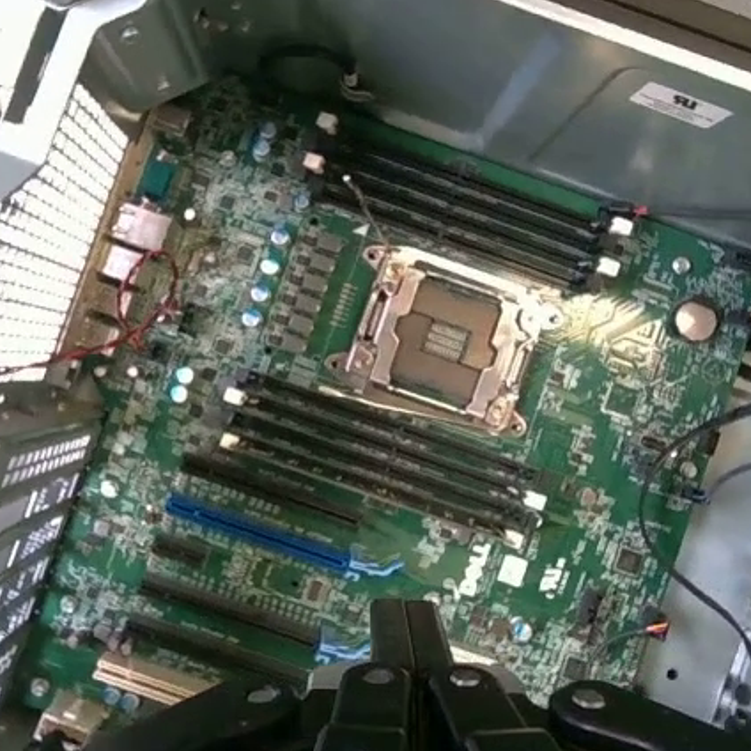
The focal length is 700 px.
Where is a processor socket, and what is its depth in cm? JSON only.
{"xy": [445, 335], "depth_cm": 33.9}
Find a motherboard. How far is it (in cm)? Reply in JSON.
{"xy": [415, 367], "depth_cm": 33.8}
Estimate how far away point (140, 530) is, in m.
0.336
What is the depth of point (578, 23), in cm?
19.5
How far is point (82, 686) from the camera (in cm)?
33.2
